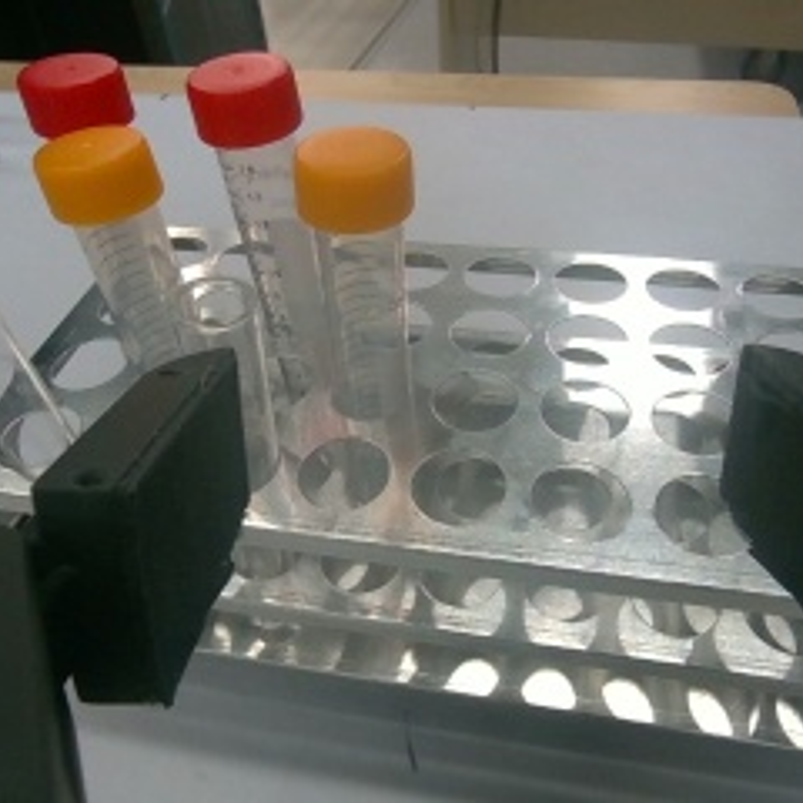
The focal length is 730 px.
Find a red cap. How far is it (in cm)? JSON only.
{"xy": [245, 105], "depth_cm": 13.6}
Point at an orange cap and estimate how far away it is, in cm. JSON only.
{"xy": [352, 158], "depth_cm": 12.4}
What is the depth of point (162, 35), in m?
1.514
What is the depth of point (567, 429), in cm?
15.4
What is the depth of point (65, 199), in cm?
13.1
